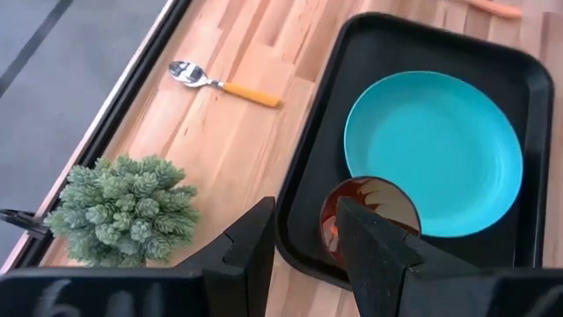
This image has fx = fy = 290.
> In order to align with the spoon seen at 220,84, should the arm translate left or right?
left
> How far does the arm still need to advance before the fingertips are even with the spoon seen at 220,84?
396 mm
